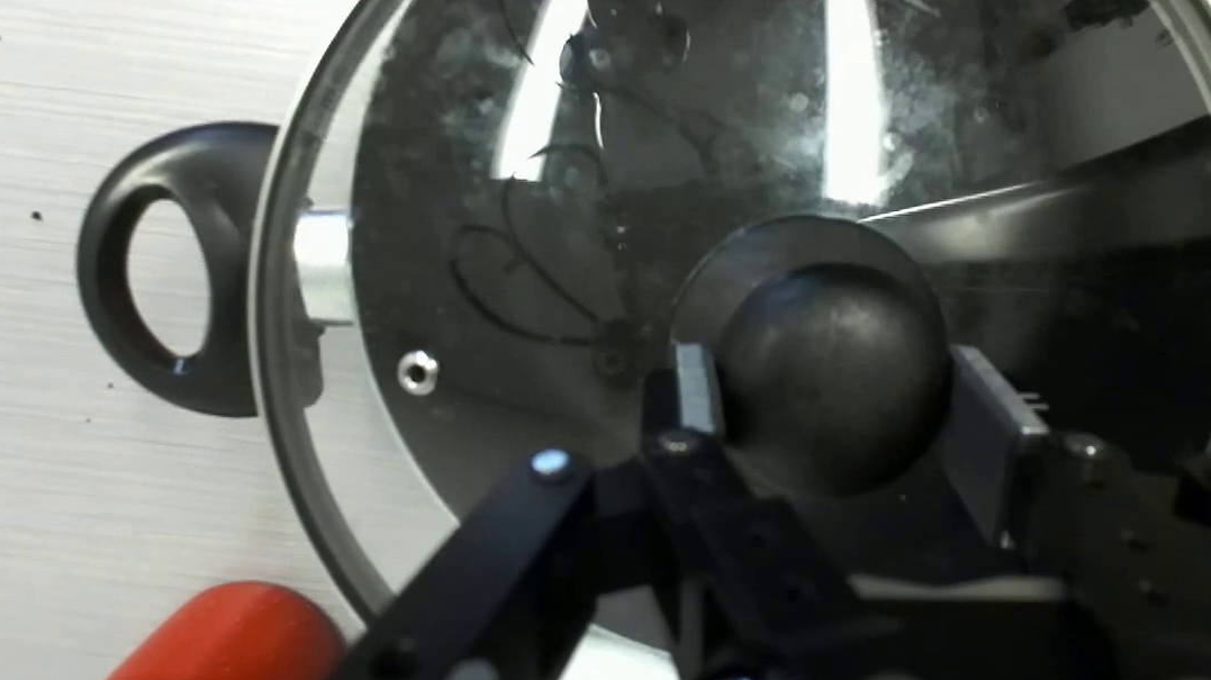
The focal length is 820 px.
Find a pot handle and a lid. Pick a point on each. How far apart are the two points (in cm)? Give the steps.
Pot handle: at (199, 166), depth ≈ 21.8 cm
Lid: at (829, 135), depth ≈ 19.5 cm
Offset across the image ≈ 16.2 cm
Depth offset = 21.8 - 19.5 = 2.3 cm
Distance = sqrt(offset across the image^2 + depth offset^2) = sqrt(16.2^2 + 2.3^2) = 16.4 cm
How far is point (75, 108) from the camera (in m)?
0.321
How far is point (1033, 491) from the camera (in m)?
0.126
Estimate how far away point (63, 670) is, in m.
0.376
